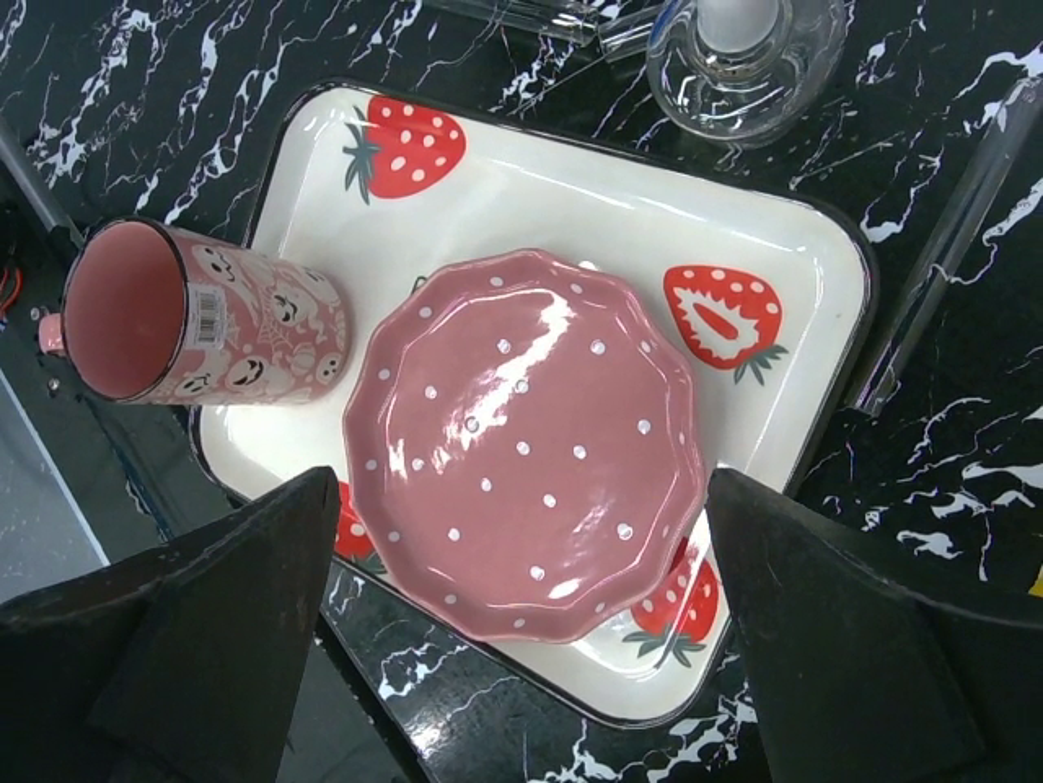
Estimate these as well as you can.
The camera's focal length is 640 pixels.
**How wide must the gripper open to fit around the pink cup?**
The breadth of the pink cup is about 8.1 cm.

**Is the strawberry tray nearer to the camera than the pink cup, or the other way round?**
From the camera's viewpoint, the closer of the pink cup and the strawberry tray is the pink cup.

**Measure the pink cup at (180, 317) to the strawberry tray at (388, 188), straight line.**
The real-world distance between the pink cup at (180, 317) and the strawberry tray at (388, 188) is approximately 15.1 cm.

